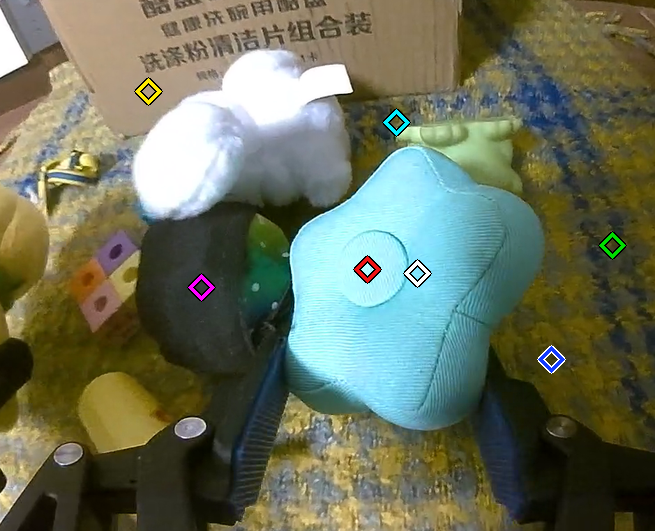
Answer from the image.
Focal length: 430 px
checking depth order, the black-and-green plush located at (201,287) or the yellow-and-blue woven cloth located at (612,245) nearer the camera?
the black-and-green plush
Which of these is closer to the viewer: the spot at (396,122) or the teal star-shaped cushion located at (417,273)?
the teal star-shaped cushion located at (417,273)
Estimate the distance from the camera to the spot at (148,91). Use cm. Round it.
23 cm
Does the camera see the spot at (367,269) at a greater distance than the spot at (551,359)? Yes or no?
no
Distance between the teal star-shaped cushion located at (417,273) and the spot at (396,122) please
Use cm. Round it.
15 cm
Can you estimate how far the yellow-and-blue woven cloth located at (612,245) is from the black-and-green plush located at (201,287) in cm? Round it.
16 cm
